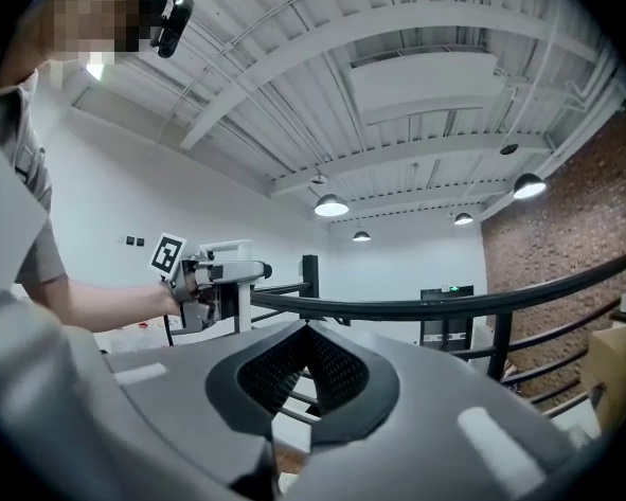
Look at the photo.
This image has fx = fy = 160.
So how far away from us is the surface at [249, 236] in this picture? approximately 2.73 m
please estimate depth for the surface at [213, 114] approximately 1.18 m
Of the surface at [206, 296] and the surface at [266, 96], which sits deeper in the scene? the surface at [266, 96]
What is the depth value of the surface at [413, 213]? approximately 4.87 m
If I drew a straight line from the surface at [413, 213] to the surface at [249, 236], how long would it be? approximately 5.17 m
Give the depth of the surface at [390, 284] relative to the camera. approximately 5.08 m
